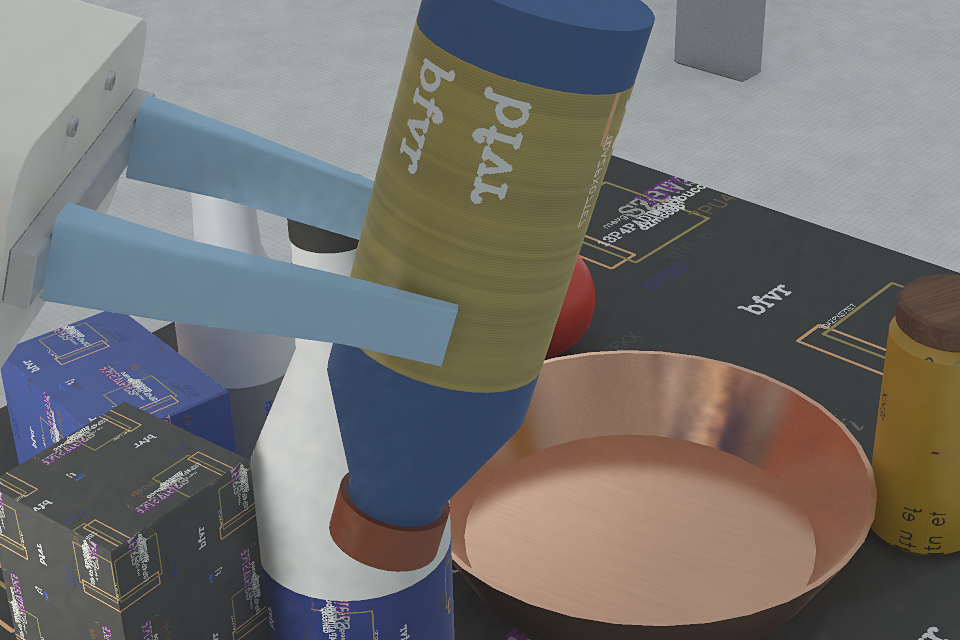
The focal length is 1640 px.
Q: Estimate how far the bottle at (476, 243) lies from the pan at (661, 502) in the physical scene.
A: about 54.7 cm
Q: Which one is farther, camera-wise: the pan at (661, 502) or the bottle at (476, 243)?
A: the pan
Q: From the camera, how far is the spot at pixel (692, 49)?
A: about 301.5 cm
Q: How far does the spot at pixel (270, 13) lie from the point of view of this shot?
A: about 332.8 cm
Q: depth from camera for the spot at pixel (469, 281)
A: about 37.6 cm
